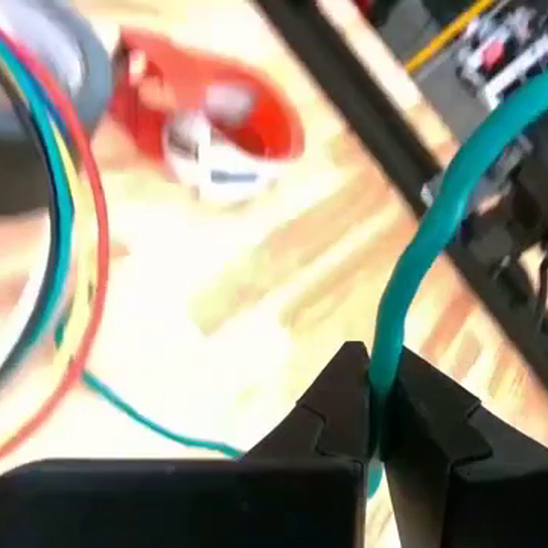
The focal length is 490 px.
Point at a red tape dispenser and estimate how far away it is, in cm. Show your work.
Position in the image: (236, 154)
Opposite edges: (118, 49), (278, 171)
Apparent span = √((278 − 118)² + (171 − 49)²) = 201 px
Real span ≈ 12.6 cm
Distance from the camera = focal length × real span / apparent span = 490 × 12.6 / 201 = 30.7 cm
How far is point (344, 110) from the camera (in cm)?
49.3
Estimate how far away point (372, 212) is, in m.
0.46
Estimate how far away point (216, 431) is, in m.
0.28
